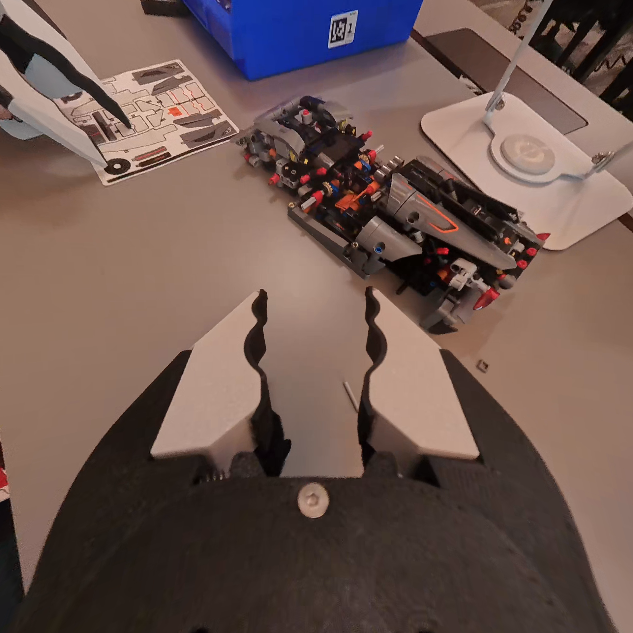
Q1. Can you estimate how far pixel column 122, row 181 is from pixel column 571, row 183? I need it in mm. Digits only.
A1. 484

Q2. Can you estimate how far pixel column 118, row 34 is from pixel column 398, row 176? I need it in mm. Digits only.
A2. 433

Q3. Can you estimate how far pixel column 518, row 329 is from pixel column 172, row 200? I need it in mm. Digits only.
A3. 340

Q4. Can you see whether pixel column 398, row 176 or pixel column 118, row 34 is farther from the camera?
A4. pixel column 118, row 34

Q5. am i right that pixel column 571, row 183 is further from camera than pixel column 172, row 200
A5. yes

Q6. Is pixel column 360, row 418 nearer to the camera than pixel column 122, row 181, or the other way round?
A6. pixel column 360, row 418

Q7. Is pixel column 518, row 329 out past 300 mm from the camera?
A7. no

